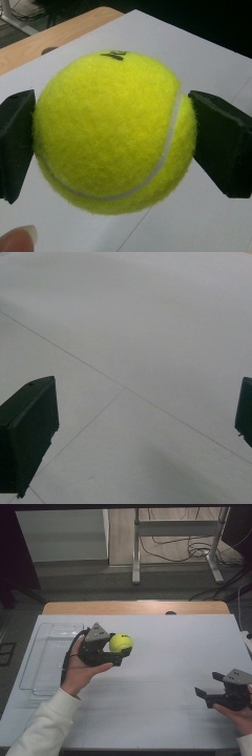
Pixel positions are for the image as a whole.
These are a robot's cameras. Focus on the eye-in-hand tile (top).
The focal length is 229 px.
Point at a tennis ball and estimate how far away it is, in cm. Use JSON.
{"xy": [112, 130], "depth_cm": 5.9}
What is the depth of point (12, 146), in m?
0.077
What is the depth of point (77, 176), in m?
0.065
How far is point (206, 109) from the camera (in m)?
0.090
